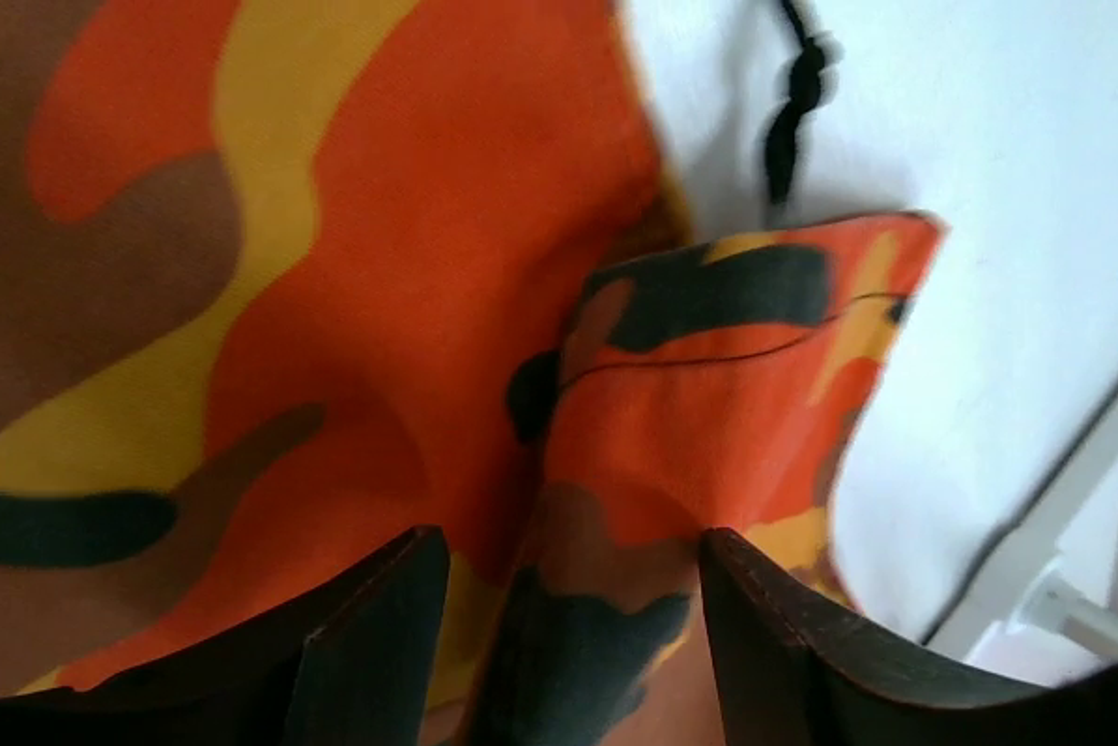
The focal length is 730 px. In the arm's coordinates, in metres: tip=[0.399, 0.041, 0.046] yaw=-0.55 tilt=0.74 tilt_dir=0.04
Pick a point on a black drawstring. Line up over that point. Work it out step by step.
Black drawstring: at (806, 73)
Spot straight below the gripper: (569, 539)
Offset right in the picture ≈ 0.083 m
Offset up in the picture ≈ 0.083 m
Picture right, in the arm's axes = (cos(yaw), sin(yaw)) = (cos(-0.55), sin(-0.55)) = (0.853, -0.523)
Picture up, in the arm's axes = (-sin(yaw), cos(yaw)) = (0.523, 0.853)
Move = offset right × picture right + offset up × picture up = 0.083 × (0.853, -0.523) + 0.083 × (0.523, 0.853) = (0.114, 0.027) m
Target = tip + move = (0.399, 0.041) + (0.114, 0.027) = (0.513, 0.068) m
Distance to move = √(0.114² + 0.027²) = 0.117 m
Already lined up (within 0.02 m)? 0.117 ≥ 0.02, so no
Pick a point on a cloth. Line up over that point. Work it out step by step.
Cloth: at (303, 232)
Spot straight below the gripper: (569, 539)
Offset right in the picture ≈ -0.035 m
Offset up in the picture ≈ 0.062 m
Picture right, in the arm's axes = (cos(yaw), sin(yaw)) = (cos(-0.55), sin(-0.55)) = (0.853, -0.523)
Picture up, in the arm's axes = (-sin(yaw), cos(yaw)) = (0.523, 0.853)
Move = offset right × picture right + offset up × picture up = -0.035 × (0.853, -0.523) + 0.062 × (0.523, 0.853) = (0.003, 0.071) m
Target = tip + move = (0.399, 0.041) + (0.003, 0.071) = (0.402, 0.112) m
Distance to move = √(0.003² + 0.071²) = 0.071 m
Already lined up (within 0.02 m)? 0.071 ≥ 0.02, so no
